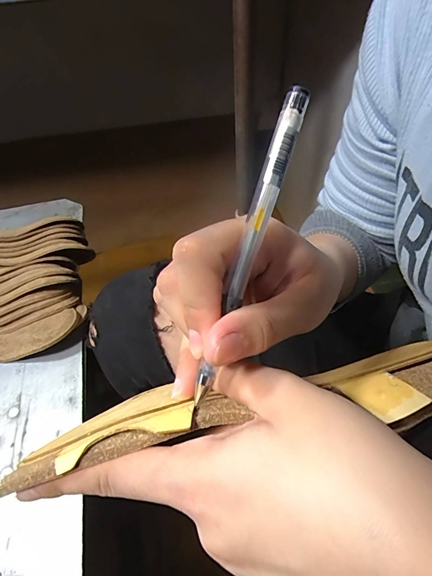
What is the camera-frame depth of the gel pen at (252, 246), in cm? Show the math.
Edges: (300, 87), (195, 407)
Real size across the line of sight ≈ 13.7 cm
Apparent size = √((300 - 195)² + (407 - 87)²) = 337 px
Focal length ≈ 340 px
Depth = focal length × real size / apparent size = 340 × 13.7 / 337 = 13.8 cm
